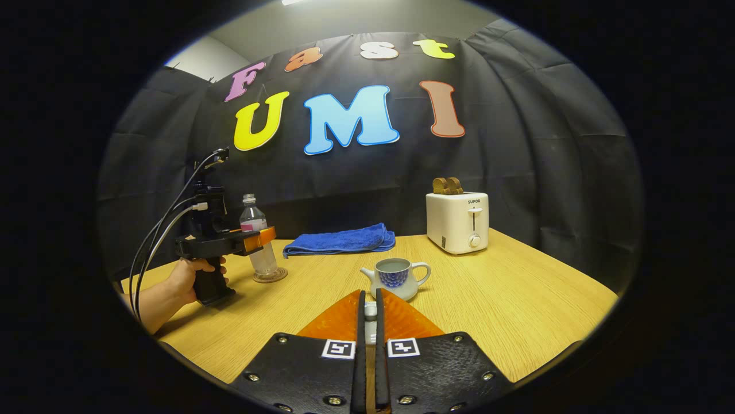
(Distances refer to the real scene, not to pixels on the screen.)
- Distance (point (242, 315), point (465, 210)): 53cm.
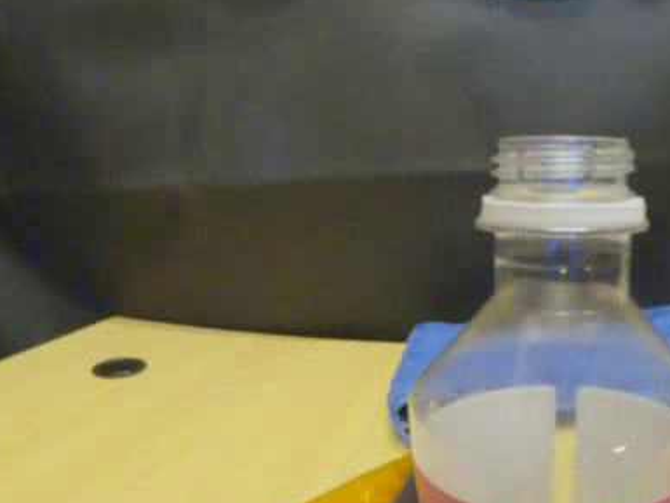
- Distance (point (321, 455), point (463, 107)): 36cm.
